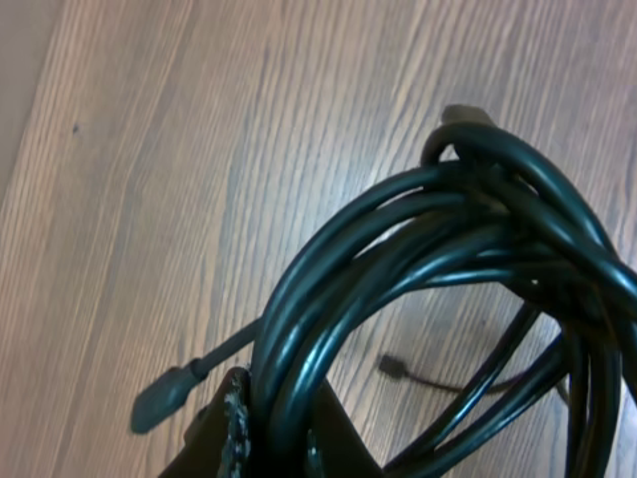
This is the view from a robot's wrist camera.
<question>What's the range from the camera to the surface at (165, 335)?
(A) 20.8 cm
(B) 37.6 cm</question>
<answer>B</answer>
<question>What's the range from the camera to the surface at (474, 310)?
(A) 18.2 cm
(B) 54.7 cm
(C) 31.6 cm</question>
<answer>C</answer>
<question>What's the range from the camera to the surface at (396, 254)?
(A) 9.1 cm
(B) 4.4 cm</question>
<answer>A</answer>
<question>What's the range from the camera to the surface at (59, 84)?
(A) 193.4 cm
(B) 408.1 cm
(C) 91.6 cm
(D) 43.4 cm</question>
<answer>D</answer>
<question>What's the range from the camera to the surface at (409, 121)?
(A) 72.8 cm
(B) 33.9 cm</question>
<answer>B</answer>
